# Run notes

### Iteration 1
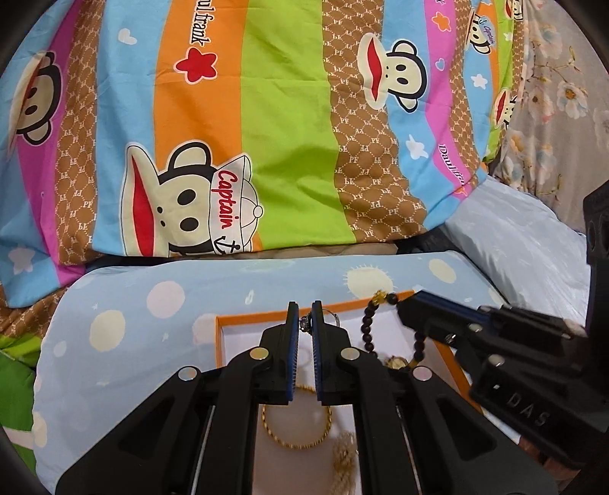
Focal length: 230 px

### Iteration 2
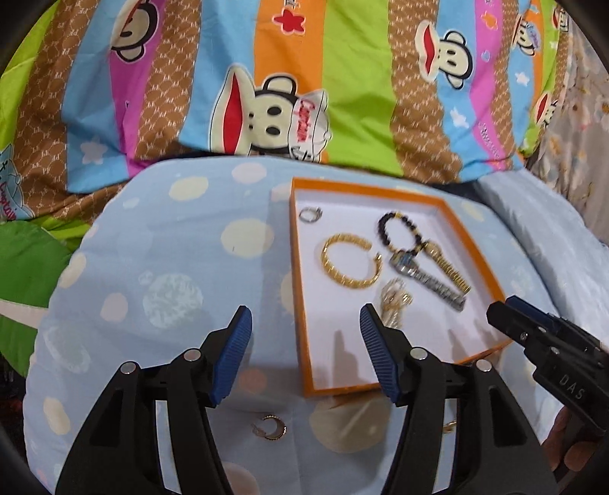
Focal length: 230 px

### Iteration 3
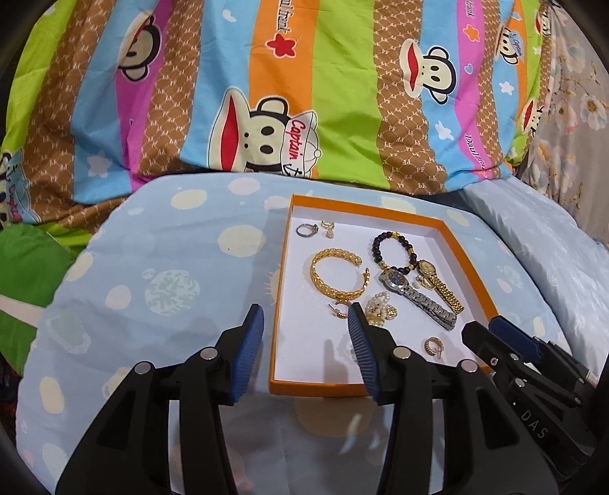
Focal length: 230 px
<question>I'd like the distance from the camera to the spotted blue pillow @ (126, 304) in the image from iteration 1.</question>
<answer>19.9 cm</answer>
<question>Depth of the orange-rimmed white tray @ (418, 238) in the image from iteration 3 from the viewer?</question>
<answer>28.8 cm</answer>
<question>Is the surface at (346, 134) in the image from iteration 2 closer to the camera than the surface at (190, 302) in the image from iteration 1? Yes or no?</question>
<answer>no</answer>
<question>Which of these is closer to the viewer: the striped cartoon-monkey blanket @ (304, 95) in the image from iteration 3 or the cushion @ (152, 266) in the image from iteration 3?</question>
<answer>the cushion</answer>
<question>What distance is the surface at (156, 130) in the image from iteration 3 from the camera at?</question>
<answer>36.5 cm</answer>
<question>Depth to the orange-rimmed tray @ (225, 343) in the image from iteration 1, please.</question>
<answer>19.3 cm</answer>
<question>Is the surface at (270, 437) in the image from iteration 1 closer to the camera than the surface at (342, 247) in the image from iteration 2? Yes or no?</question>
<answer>yes</answer>
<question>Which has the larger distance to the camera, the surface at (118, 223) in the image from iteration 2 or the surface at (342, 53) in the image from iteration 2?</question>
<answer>the surface at (342, 53) in the image from iteration 2</answer>
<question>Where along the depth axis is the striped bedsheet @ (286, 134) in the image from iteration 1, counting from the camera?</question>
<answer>31.7 cm</answer>
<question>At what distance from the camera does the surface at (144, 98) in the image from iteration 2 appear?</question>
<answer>31.1 cm</answer>
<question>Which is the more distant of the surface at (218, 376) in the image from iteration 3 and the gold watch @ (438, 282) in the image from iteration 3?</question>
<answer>the gold watch @ (438, 282) in the image from iteration 3</answer>
